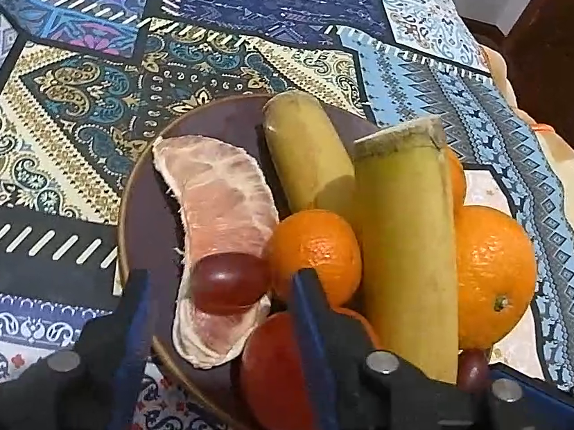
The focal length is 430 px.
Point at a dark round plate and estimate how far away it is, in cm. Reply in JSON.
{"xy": [154, 211], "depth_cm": 17.0}
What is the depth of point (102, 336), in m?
0.09
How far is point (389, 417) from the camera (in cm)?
6.1
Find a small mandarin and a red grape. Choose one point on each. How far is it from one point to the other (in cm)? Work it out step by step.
Small mandarin: at (314, 252), depth ≈ 13.7 cm
Red grape: at (230, 280), depth ≈ 13.8 cm
Gap in the image plane ≈ 2.9 cm
Depth gap = 13.8 - 13.7 = 0.1 cm
Distance = √(gap in the image plane² + depth gap²) = √(2.9² + 0.1²) = 2.9 cm
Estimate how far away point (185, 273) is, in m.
0.15
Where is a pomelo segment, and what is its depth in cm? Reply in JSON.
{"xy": [224, 211], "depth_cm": 16.8}
